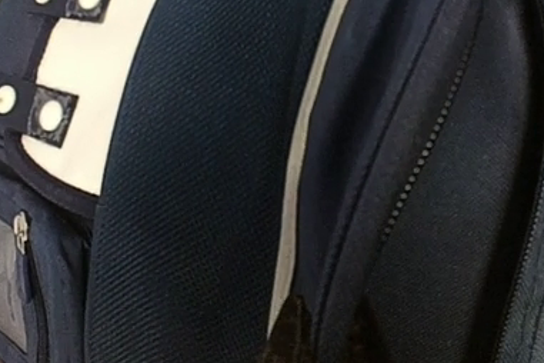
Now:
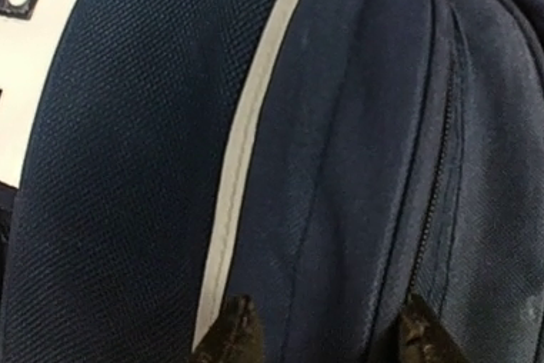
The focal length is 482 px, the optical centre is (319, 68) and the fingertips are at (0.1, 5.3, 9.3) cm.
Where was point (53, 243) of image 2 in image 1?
[136, 251]
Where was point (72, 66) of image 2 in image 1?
[151, 71]
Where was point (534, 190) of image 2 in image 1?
out of view
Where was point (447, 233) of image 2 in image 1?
out of view
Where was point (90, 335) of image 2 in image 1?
[173, 340]
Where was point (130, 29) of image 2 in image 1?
[210, 32]
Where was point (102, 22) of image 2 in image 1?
[180, 25]
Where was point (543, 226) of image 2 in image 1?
out of view
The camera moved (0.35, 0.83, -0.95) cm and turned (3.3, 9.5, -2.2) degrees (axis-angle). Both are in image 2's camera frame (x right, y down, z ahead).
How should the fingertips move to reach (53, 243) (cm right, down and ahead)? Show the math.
In image 1: (136, 251)
Lens distortion: too large to triangulate
Depth by eye: about 14.8 cm
Right of the camera: about -9.6 cm
Down from the camera: about 6.3 cm
From the fingertips = (right, down, depth) - fingertips = (-9.6, 6.3, 14.8) - (0.1, 5.3, 9.3) = (-9.7, 1.0, 5.5) cm
Would closing now pinch that exact spot? no
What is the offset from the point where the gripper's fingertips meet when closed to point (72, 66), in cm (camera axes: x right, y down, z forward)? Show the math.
In image 1: (151, 71)
Lens distortion: noticeable, but triangulation still works here
Corrected for the turn = (151, 71) rotated by (-3.3, -9.5, 2.2) degrees = (54, 92)
Parallax in y = 92 - 66 = 26 px
Pixels from centre = 92 - 68 = 24 px
Depth = (focal length * move down - pixels from centre * move ahead) / parallax = (482 * 0.83 - 24 * (-0.95)) / 26 = (400.06 - (-22.8)) / 26 = 422.86 / 26 = 16.3 cm
Right of the camera: about -9.2 cm
Down from the camera: about -0.1 cm
From the fingertips = (right, down, depth) - fingertips = (-9.2, -0.1, 16.3) - (0.1, 5.3, 9.3) = (-9.3, -5.4, 7.0) cm
Would closing now pinch that exact spot? no
